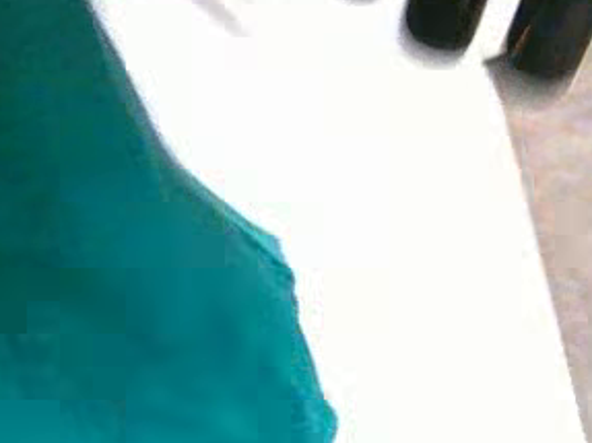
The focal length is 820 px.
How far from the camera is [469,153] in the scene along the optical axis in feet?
2.157

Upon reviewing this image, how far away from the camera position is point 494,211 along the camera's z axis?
0.660 meters

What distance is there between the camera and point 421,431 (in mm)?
390

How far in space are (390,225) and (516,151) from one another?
1.304 ft

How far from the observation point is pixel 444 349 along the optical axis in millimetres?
455

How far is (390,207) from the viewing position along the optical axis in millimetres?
467

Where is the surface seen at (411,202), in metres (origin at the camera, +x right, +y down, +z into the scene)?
(0.069, -0.012, 0.497)

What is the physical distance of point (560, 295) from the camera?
71.1 centimetres

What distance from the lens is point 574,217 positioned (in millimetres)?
739

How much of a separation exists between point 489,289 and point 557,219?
0.695ft

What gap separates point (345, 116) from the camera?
1.506 feet

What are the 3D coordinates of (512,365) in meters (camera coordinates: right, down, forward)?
(0.142, 0.095, 0.553)

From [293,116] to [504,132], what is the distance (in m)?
0.452

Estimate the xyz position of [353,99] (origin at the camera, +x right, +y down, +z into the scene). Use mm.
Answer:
(34, -72, 477)

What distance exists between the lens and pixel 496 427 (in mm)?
481
